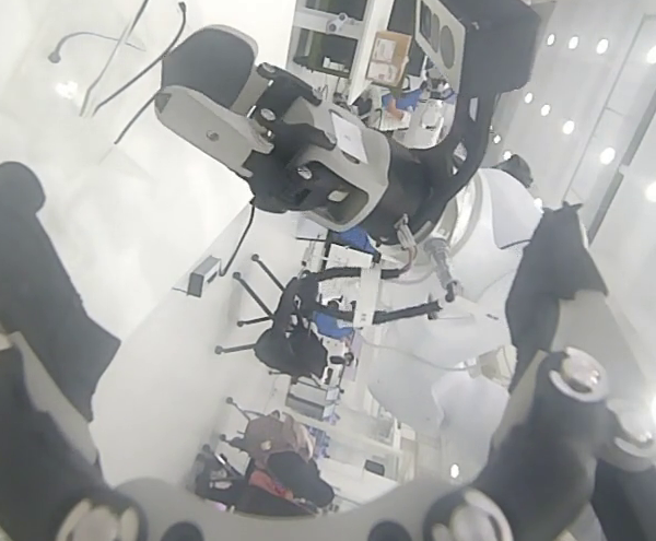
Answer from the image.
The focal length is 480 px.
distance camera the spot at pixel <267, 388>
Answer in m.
~4.27 meters.
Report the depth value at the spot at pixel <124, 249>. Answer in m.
~0.36 meters.
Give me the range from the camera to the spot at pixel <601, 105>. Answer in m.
~5.71 meters.
